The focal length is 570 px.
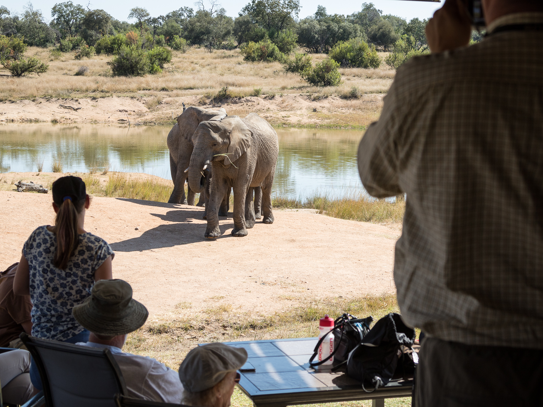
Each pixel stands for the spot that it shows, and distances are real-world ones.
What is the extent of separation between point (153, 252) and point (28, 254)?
17.6 feet

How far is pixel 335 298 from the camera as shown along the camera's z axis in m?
6.81

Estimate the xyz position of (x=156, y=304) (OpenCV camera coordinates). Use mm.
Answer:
(-1289, 1130, 6342)

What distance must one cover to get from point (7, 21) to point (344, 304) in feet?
274

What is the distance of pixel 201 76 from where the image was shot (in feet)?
174

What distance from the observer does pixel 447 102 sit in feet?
5.12

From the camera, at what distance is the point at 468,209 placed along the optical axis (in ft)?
5.19

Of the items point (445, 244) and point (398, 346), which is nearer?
point (445, 244)

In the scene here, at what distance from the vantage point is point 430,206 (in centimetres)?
163

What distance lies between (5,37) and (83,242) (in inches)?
2530

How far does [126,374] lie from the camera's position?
249cm

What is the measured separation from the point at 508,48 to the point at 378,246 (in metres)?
8.37

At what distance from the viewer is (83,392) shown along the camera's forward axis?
8.06ft

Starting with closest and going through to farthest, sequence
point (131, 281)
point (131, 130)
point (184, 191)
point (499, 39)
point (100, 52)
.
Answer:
point (499, 39), point (131, 281), point (184, 191), point (131, 130), point (100, 52)

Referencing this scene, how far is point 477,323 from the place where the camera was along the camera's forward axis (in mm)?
1576

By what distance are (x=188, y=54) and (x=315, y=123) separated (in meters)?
35.2

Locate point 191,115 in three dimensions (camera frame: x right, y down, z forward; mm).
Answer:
(-1723, -1896, 12148)

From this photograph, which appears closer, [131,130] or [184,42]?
[131,130]

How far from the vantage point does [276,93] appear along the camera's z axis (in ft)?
145

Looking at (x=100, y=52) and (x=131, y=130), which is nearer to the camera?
(x=131, y=130)

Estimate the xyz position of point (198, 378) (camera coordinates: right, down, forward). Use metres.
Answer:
(-0.29, 0.71, 2.29)

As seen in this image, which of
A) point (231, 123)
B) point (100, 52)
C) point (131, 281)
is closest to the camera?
point (131, 281)

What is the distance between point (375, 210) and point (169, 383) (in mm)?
11425
